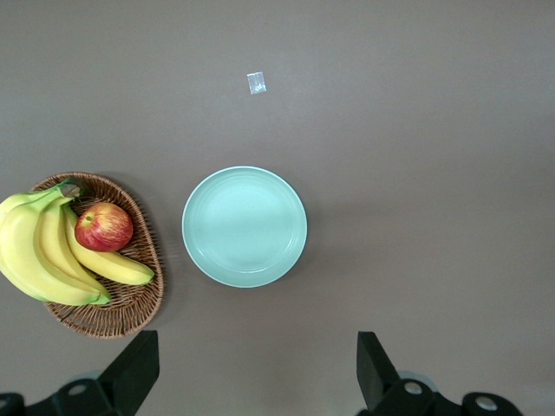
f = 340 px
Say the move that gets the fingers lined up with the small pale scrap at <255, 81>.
Left 1.1 inches; up 9.0 inches
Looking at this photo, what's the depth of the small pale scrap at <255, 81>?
Roughly 20.0 inches
